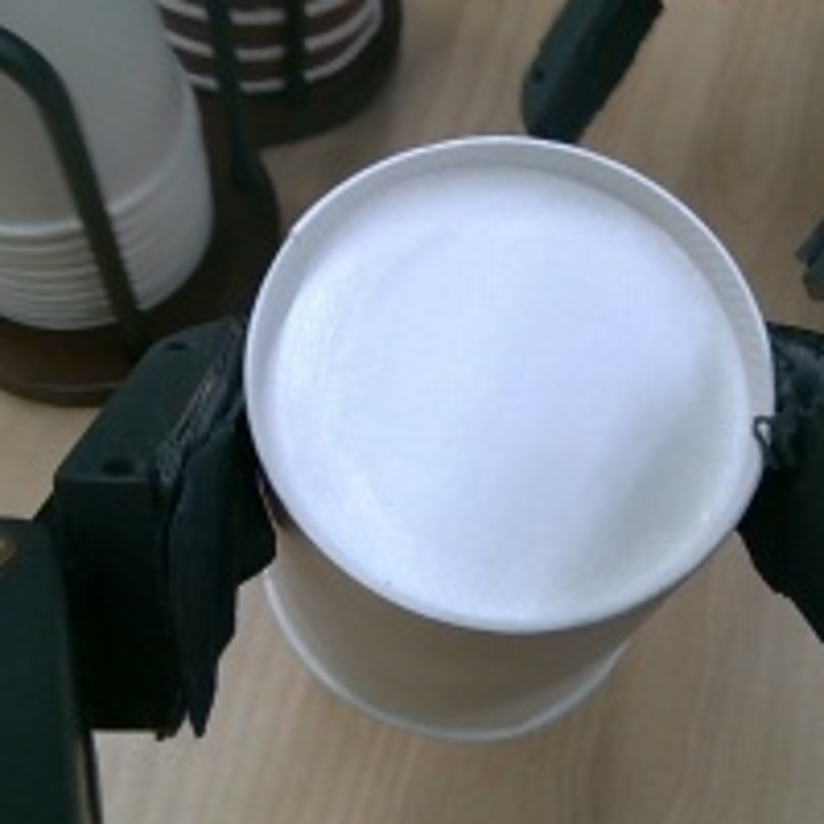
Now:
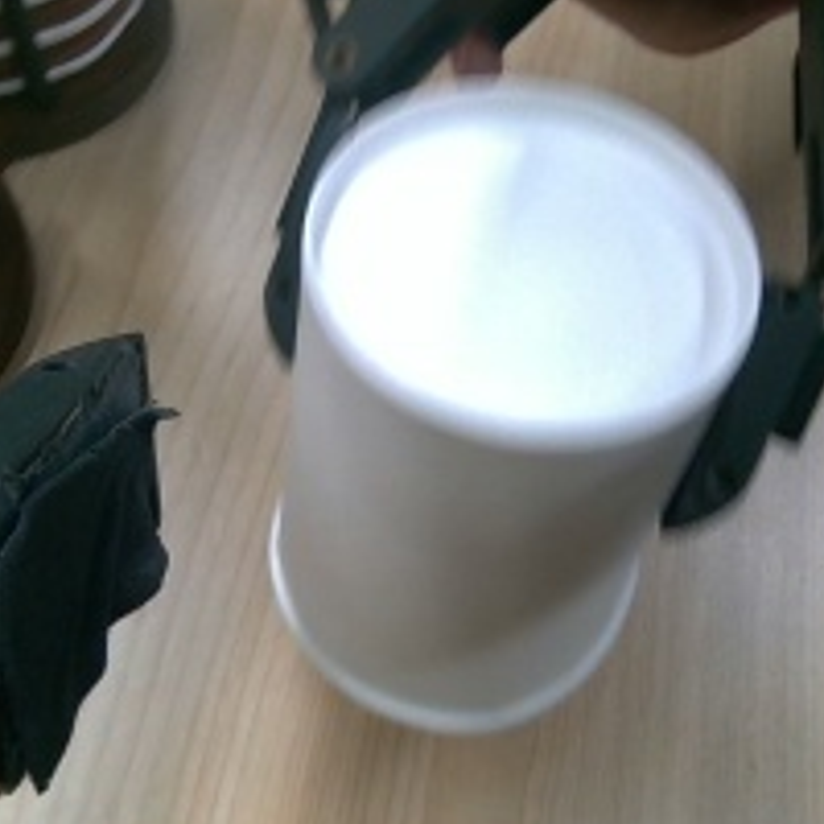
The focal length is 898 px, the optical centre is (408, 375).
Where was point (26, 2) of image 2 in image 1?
[305, 12]
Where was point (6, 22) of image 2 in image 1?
[286, 30]
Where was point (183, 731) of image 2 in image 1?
hidden
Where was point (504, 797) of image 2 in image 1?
[673, 717]
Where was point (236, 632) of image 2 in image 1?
hidden
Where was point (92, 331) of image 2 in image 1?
hidden
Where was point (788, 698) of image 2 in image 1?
out of view
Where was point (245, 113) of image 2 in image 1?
[456, 121]
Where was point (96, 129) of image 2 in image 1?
[331, 126]
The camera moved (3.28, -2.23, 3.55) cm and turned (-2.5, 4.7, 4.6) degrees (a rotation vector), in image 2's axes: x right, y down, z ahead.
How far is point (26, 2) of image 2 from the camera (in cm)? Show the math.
Match in image 1: (305, 12)
Lens distortion: small
Without the rotation = (305, 12) rotated by (2.5, -4.7, -4.6) degrees = (195, -27)
Shift in x = 195 - 26 = 169 px
Pixels from centre = 195 - 408 = -213 px
Depth = (focal length · move right - pixels from centre · move ahead) / shift = (898 · 3.28 - (-213) · 3.55) / 169 = (2945.44 - (-756.15)) / 169 = 3701.59 / 169 = 21.9 cm
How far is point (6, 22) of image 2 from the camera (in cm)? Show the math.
Match in image 1: (286, 30)
Lens distortion: small
Without the rotation = (286, 30) rotated by (2.5, -4.7, -4.6) degrees = (177, -7)
Shift in x = 177 - 6 = 171 px
Pixels from centre = 177 - 408 = -231 px
Depth = (focal length · move right - pixels from centre · move ahead) / shift = (898 · 3.28 - (-231) · 3.55) / 171 = (2945.44 - (-820.05)) / 171 = 3765.49 / 171 = 22.0 cm
